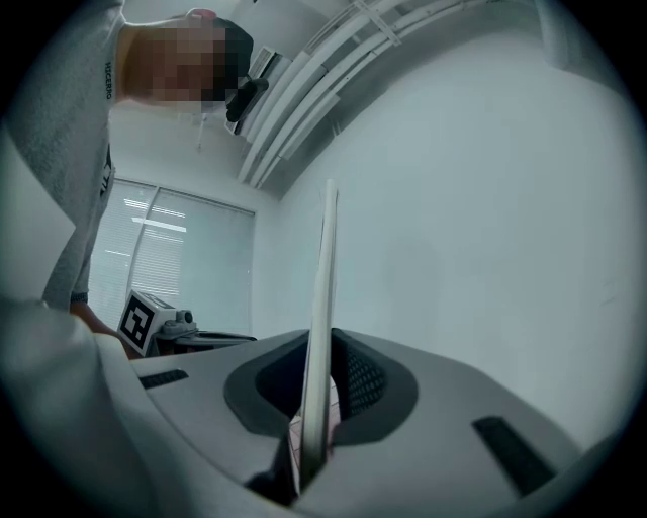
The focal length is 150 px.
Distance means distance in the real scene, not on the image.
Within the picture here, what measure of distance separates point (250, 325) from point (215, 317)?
296mm

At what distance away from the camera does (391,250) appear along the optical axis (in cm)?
61.3

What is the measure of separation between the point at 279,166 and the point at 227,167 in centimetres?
66.7

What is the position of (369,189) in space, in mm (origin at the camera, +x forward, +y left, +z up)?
(745, -240, 345)

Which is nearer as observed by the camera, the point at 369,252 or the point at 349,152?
the point at 369,252

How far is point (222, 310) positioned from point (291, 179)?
57.26 inches

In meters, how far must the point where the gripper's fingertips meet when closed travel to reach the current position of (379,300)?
0.583

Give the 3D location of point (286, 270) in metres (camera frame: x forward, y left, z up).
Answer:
(1.285, 0.317, -0.127)

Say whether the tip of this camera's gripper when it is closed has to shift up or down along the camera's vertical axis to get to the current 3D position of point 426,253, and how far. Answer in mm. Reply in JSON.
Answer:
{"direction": "up", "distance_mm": 62}

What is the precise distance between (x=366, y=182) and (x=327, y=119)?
1.067 metres

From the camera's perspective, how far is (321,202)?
3.440ft

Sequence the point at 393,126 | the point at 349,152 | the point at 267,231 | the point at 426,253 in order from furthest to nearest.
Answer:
the point at 267,231 > the point at 349,152 > the point at 393,126 > the point at 426,253

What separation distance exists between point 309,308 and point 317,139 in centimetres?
153.1

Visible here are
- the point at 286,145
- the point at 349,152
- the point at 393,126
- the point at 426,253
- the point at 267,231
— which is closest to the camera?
the point at 426,253

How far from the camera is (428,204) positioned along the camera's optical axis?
0.515 m

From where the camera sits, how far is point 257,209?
1534 mm

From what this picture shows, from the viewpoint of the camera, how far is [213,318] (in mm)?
1029

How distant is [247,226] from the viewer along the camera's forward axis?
56.07 inches

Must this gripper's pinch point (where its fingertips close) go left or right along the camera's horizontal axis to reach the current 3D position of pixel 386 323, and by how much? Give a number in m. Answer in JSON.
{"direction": "right", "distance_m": 0.266}

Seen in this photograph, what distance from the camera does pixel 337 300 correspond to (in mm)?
793

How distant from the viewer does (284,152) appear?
123.2 centimetres

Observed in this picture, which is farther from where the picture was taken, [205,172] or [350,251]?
[205,172]

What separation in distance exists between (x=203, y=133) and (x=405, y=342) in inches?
104.00

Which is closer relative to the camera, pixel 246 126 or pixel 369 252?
pixel 369 252

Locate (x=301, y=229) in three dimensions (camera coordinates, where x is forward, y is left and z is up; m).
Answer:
(1.203, 0.174, 0.213)

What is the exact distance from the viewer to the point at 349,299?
29.03 inches

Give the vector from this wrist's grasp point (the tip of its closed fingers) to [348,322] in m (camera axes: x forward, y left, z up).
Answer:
(0.606, -0.128, -0.274)
